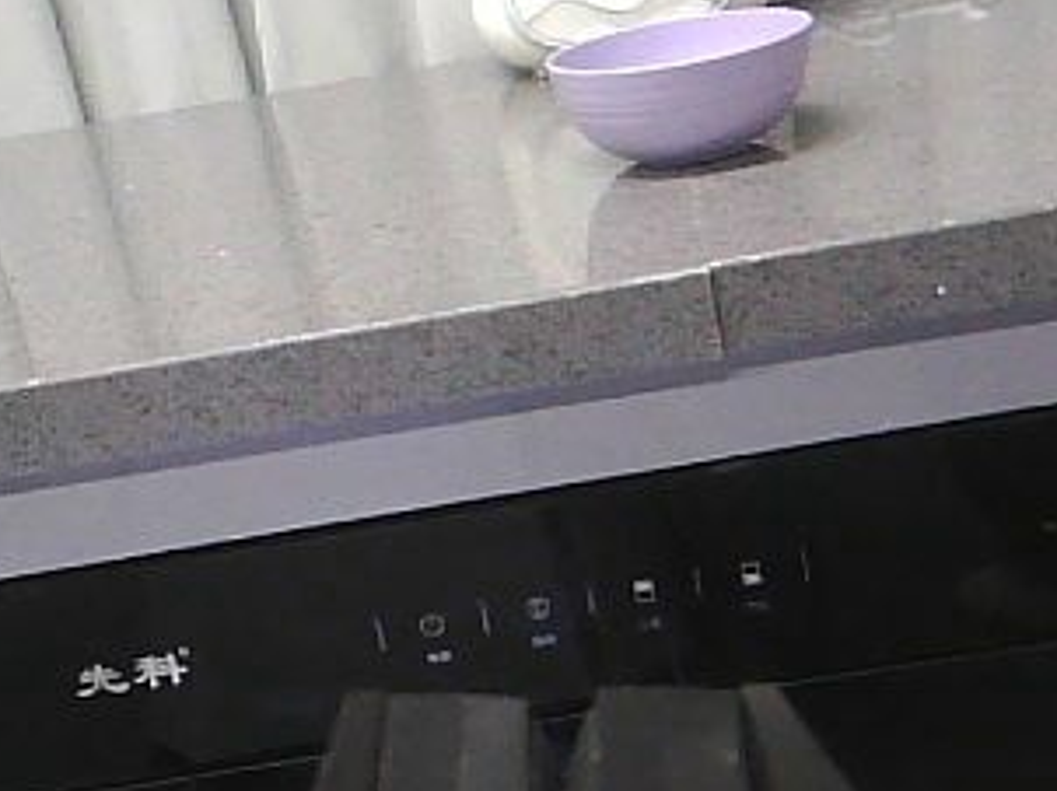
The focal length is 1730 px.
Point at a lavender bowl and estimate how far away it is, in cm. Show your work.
Location: (687, 89)
Opposite edges: (568, 109), (803, 70)
Span in pixels = √((803 - 568)² + (109 - 70)²) = 238 px
Actual span ≈ 11.5 cm
Distance = focal length · actual span / span in pixels = 1730 · 11.5 / 238 = 83.6 cm
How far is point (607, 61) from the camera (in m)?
0.913
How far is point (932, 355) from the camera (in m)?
0.716
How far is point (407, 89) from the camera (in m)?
1.224
